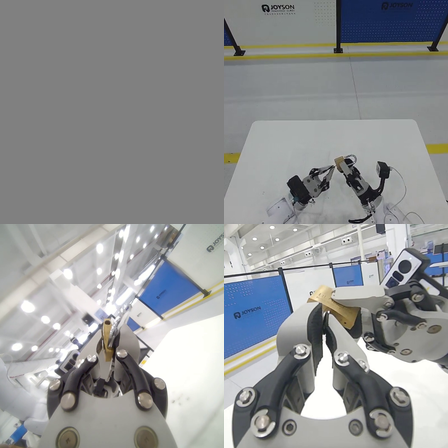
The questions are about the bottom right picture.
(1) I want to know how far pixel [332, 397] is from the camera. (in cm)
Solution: 42.0 centimetres
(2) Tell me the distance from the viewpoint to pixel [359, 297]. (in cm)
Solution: 13.6 centimetres
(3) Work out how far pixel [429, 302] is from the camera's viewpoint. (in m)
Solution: 0.134 metres
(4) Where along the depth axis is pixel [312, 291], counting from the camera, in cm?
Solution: 306.0 centimetres
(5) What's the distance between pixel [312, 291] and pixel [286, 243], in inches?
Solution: 182.6 inches
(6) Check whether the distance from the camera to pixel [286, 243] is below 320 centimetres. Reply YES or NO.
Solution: NO
